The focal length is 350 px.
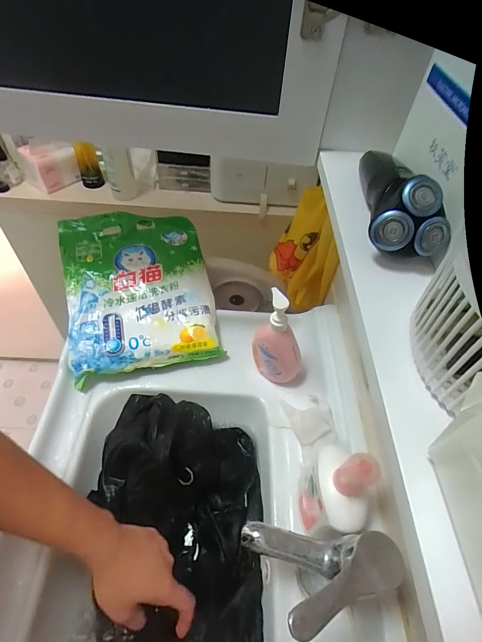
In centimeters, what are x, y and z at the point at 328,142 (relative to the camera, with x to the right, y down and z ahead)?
(10.5, -21.4, 41.5)

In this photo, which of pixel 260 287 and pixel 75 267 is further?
pixel 260 287

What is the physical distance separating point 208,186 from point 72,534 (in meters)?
0.77

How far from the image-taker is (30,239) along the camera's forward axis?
894 millimetres

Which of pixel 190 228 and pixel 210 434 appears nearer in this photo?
pixel 210 434

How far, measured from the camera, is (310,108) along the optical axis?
37.3 centimetres

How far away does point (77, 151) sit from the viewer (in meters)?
0.80

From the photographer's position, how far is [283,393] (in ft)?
1.99

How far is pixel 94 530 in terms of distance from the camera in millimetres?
371

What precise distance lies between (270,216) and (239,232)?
85mm

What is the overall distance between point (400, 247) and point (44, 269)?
991 millimetres

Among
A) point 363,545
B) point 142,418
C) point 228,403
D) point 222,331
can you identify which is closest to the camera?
point 363,545

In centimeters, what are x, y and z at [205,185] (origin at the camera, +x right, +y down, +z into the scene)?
(-9.0, -34.1, 87.3)

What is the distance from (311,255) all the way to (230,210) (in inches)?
10.69

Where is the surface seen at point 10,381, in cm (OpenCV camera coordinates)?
(-92.0, 24.0, 138.0)

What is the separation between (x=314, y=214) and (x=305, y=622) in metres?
0.58

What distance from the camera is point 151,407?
0.54 metres

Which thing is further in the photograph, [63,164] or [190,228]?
[63,164]

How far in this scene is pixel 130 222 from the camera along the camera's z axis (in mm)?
675

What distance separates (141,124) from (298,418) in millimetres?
460

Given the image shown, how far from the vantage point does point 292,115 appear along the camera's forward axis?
1.227 feet

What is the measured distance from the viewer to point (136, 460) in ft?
1.60

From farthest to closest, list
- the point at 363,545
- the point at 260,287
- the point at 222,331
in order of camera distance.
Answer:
the point at 260,287 > the point at 222,331 > the point at 363,545
